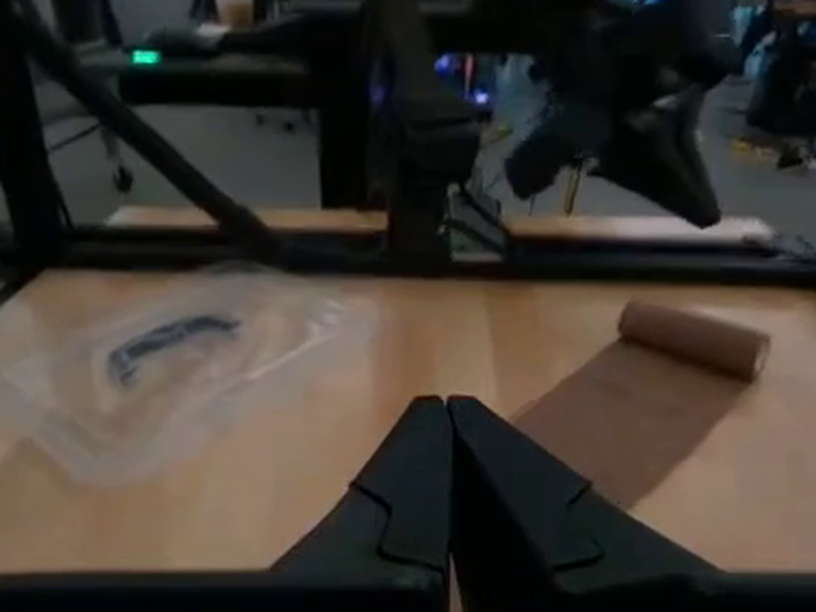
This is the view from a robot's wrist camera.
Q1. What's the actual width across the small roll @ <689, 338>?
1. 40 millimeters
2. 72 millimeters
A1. 1.

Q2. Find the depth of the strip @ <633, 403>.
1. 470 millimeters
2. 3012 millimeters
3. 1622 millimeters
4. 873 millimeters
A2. 1.

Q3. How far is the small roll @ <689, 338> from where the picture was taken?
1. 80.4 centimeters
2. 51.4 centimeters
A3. 2.

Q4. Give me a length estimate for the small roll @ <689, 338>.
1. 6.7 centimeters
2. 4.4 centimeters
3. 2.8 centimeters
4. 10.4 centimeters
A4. 4.

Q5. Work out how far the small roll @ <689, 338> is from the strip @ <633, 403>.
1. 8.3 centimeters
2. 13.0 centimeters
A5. 1.

